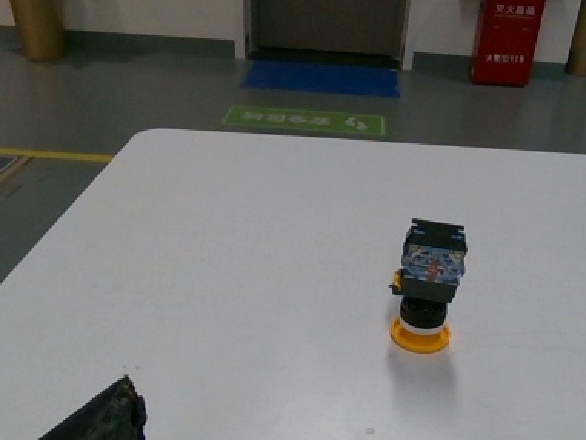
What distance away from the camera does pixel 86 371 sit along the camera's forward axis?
1.191 ft

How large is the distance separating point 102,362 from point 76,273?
0.388ft

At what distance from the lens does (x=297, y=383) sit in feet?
1.15

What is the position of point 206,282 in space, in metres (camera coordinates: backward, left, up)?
(-0.455, 0.063, -0.046)

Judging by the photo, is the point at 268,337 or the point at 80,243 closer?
the point at 268,337

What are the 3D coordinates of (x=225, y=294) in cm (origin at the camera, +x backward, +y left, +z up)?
(-44.0, 4.8, -5.4)

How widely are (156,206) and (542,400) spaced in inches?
14.82

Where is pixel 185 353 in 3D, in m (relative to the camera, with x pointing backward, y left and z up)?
(-0.379, 0.066, -0.083)

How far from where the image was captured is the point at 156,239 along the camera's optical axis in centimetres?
51.7

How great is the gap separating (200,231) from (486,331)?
25.4 cm

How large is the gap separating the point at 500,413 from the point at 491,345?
0.06m

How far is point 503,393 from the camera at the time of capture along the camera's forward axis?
1.109ft

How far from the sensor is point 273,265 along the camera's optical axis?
1.561 ft

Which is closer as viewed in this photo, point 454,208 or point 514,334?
point 514,334

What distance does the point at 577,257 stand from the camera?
19.10 inches

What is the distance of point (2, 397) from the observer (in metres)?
0.34

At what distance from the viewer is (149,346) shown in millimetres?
384

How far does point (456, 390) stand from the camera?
34.1 cm

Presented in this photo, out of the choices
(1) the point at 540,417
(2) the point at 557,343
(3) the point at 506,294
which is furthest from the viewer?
(3) the point at 506,294

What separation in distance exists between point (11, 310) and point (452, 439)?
303 mm

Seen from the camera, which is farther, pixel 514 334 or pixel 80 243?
pixel 80 243

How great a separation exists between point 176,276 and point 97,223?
0.12 m

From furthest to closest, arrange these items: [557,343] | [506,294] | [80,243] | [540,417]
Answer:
1. [80,243]
2. [506,294]
3. [557,343]
4. [540,417]
